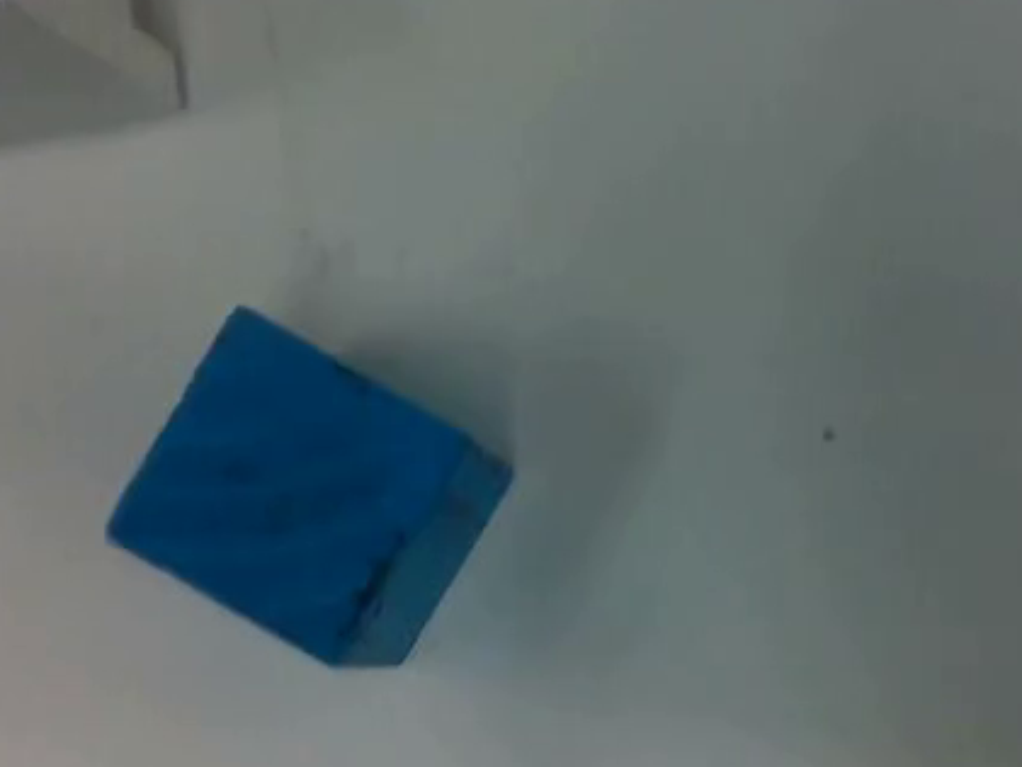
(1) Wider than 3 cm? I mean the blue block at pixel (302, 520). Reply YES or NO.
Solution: YES
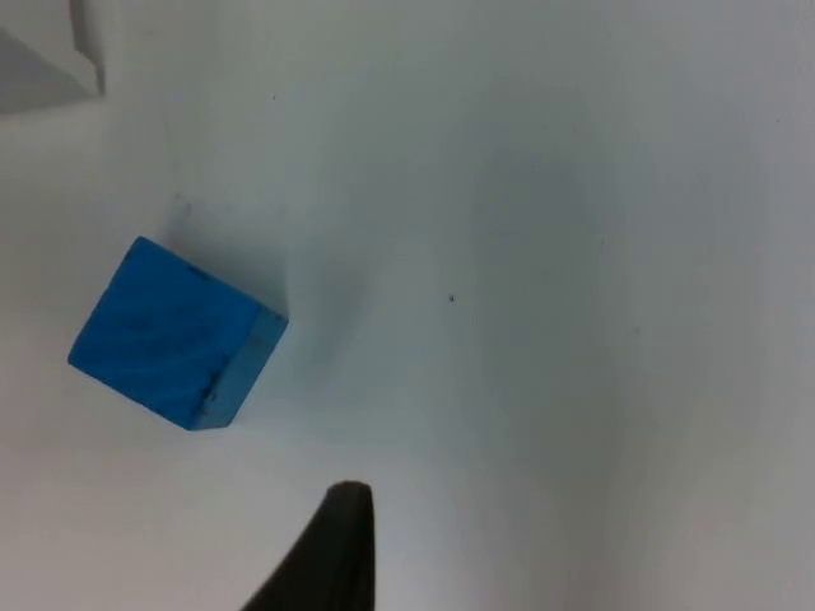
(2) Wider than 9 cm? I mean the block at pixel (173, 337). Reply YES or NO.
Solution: NO
